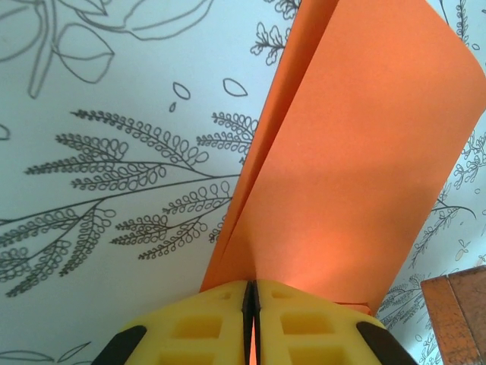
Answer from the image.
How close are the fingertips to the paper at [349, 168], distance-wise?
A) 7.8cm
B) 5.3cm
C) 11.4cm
B
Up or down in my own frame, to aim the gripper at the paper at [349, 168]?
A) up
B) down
A
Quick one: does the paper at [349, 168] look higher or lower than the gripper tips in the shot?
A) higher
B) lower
A
